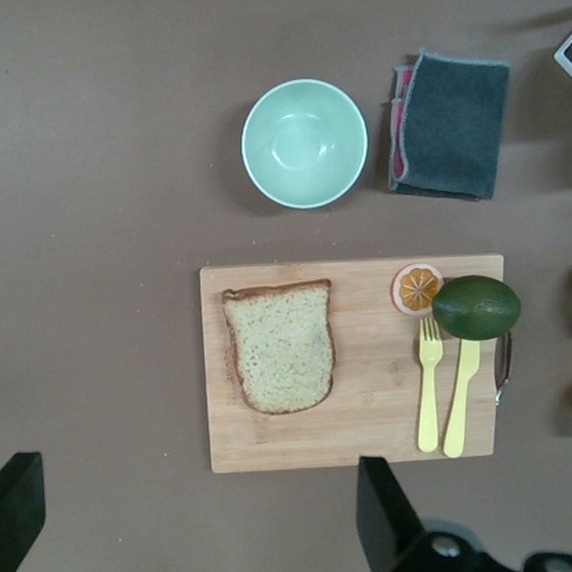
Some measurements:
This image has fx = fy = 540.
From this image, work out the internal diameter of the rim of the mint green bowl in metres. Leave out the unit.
0.109
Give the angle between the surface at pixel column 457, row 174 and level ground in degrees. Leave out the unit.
11
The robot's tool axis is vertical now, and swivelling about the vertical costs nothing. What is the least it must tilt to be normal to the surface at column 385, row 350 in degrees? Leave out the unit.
1
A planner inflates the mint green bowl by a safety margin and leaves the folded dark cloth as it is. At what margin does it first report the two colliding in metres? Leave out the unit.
0.035
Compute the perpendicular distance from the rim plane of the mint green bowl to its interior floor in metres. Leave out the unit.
0.043
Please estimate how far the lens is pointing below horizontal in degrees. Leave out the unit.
77
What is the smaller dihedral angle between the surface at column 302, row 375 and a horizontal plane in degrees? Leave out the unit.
1
